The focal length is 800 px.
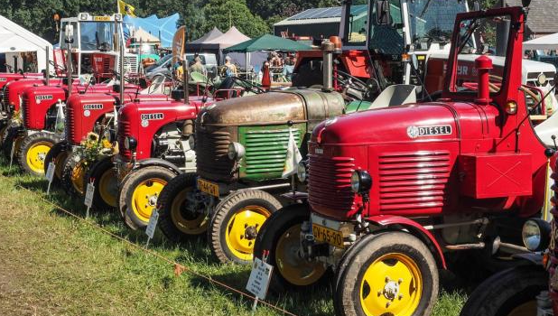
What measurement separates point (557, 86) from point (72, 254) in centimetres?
451

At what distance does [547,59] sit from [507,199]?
25.3 meters

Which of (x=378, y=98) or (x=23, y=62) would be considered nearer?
(x=378, y=98)

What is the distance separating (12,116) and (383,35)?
650 cm

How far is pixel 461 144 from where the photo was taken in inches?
205

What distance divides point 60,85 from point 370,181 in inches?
370

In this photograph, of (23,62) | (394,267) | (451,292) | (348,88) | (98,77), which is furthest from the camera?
(23,62)

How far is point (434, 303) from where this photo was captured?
4.96 metres

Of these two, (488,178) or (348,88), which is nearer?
(488,178)

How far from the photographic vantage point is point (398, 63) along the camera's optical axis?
1113 centimetres

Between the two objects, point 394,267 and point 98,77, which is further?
point 98,77

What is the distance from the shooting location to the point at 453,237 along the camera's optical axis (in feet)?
17.8

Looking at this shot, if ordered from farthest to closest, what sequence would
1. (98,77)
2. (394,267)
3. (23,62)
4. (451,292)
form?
(23,62) → (98,77) → (451,292) → (394,267)

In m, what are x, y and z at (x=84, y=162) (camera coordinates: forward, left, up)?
(9.70, 2.37, -0.06)

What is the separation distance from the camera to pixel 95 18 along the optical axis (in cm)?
1743

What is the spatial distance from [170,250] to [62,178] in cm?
334

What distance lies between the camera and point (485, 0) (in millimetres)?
43329

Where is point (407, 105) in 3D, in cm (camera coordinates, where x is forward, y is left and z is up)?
(550, -88, 36)

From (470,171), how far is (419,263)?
70 cm

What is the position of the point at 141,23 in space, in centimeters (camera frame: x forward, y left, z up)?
(3689, 636, 624)

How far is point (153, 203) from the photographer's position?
8.31 meters

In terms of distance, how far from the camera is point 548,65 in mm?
10005

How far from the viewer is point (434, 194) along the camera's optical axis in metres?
5.18
